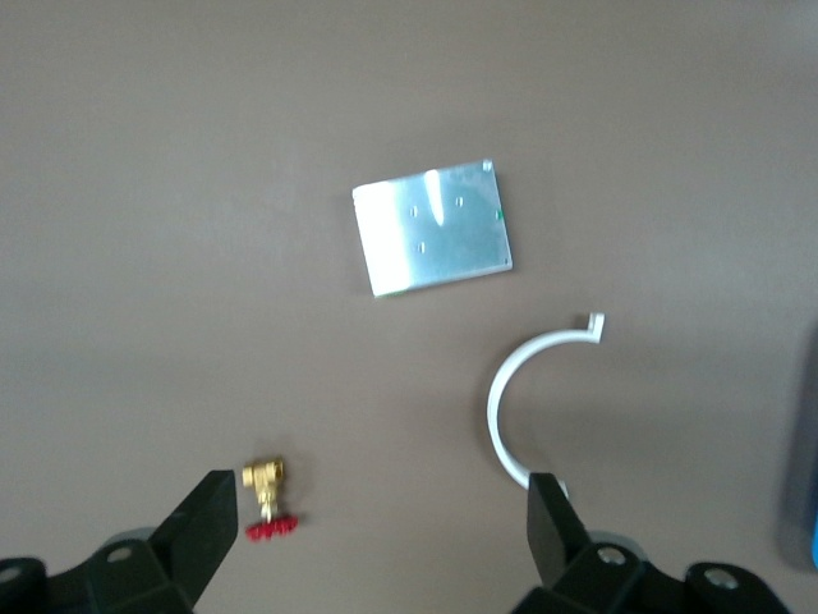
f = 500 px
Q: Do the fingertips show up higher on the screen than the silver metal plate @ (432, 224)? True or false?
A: false
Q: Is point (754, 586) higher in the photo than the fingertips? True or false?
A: false
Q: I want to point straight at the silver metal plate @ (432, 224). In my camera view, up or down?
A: up
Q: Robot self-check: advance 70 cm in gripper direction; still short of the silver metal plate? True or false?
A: false
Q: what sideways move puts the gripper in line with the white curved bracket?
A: right 17.8 cm
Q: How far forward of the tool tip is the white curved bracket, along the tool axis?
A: 30.3 cm
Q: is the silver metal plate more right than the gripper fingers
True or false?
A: true
